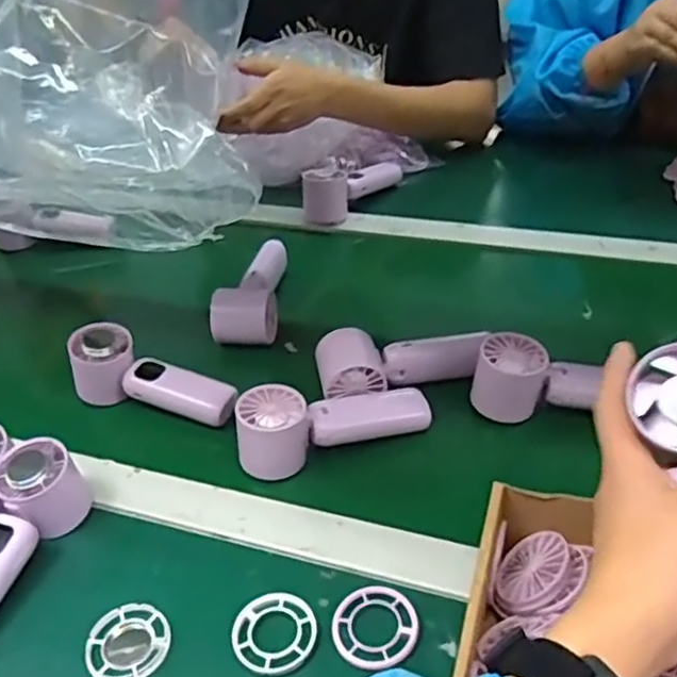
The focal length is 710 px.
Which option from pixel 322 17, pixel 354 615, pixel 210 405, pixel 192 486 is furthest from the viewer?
pixel 322 17

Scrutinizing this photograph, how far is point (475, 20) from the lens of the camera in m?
0.98

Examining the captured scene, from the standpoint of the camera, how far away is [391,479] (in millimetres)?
584

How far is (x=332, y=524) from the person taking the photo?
50.8 centimetres

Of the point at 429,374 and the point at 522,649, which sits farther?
the point at 429,374

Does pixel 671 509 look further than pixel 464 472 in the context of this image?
No

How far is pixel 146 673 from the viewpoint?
1.418 feet

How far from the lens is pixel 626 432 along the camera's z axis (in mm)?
354

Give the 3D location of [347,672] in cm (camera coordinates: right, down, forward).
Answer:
(0.5, 20.1, 42.3)

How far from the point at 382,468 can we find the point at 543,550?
0.18 meters

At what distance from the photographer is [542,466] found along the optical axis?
23.35 inches

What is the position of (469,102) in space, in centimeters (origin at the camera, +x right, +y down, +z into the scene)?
(17.8, -32.0, 96.3)

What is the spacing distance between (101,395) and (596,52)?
2.306 ft

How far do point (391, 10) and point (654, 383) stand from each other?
0.83 metres

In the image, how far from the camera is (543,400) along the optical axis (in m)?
0.58

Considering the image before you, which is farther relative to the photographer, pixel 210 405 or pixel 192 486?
pixel 210 405

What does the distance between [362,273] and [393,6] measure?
435 millimetres

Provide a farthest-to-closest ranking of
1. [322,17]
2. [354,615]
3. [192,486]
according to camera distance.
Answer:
1. [322,17]
2. [192,486]
3. [354,615]

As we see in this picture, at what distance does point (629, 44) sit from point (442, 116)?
0.822ft

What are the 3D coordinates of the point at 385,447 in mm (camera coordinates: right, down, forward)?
(39, 91, 588)

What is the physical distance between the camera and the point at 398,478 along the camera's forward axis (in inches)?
23.01

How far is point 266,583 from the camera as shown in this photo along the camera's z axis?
1.570ft

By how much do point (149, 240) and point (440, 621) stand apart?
291 millimetres
